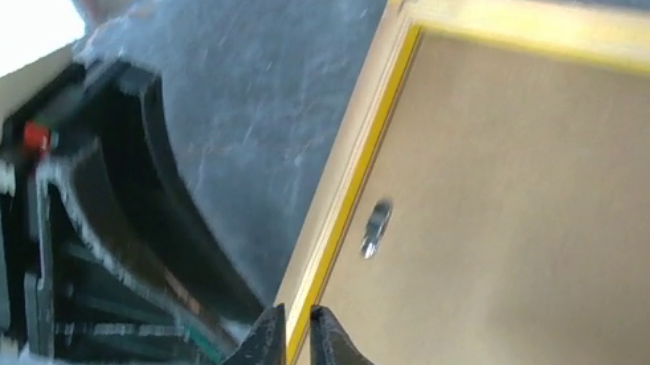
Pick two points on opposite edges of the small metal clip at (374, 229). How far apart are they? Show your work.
Physical size ~ 2.5 cm
Opposite edges: (365, 258), (385, 199)
Apparent size = sqrt((385 - 365)**2 + (258 - 199)**2) = 62 px
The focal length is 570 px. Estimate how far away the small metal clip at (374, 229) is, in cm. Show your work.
Distance from the camera = focal length * physical size / apparent size = 570 * 2.5 / 62 = 23.0 cm
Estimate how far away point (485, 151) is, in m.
0.208
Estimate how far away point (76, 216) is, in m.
0.178
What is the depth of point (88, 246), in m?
0.197
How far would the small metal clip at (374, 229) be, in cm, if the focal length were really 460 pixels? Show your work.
Distance from the camera = focal length * physical size / apparent size = 460 * 2.5 / 62 = 18.5 cm
